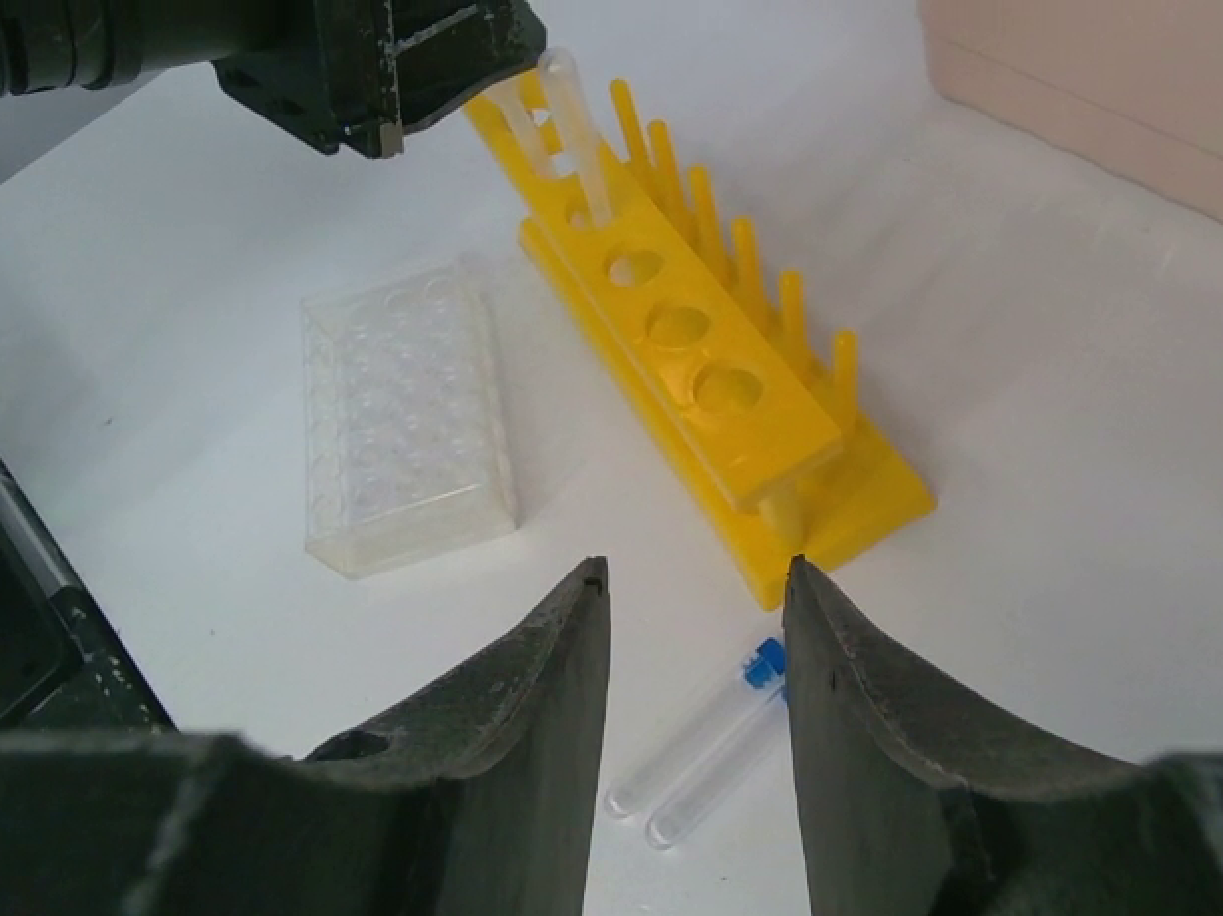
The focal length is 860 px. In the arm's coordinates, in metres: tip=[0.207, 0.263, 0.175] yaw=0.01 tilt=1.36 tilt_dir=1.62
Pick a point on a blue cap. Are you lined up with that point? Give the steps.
Blue cap: pixel (759, 672)
Spot straight below the gripper: (785, 743)
Error right in the picture ~ -0.008 m
Error up in the picture ~ 0.024 m
Picture right, in the arm's axes = (cos(yaw), sin(yaw)) = (cos(0.01), sin(0.01)) = (1.000, 0.010)
Picture up, in the arm's axes = (-sin(yaw), cos(yaw)) = (-0.010, 1.000)
Move = error right * picture right + error up * picture up = -0.008 * (1.000, 0.010) + 0.024 * (-0.010, 1.000) = (-0.008, 0.024) m
Target = tip + move = (0.207, 0.263) + (-0.008, 0.024) = (0.199, 0.287) m
Distance to move = sqrt((-0.008)**2 + 0.024**2) = 0.025 m
Lined up (within 0.02 m)? 0.025 >= 0.02, so no
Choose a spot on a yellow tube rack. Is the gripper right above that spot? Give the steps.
Yellow tube rack: pixel (714, 363)
Spot straight below the gripper: (785, 743)
Error right in the picture ~ -0.011 m
Error up in the picture ~ 0.103 m
Picture right, in the arm's axes = (cos(yaw), sin(yaw)) = (cos(0.01), sin(0.01)) = (1.000, 0.010)
Picture up, in the arm's axes = (-sin(yaw), cos(yaw)) = (-0.010, 1.000)
Move = error right * picture right + error up * picture up = -0.011 * (1.000, 0.010) + 0.103 * (-0.010, 1.000) = (-0.012, 0.103) m
Target = tip + move = (0.207, 0.263) + (-0.012, 0.103) = (0.195, 0.366) m
Distance to move = sqrt((-0.012)**2 + 0.103**2) = 0.104 m
Lined up (within 0.02 m)? 0.104 >= 0.02, so no
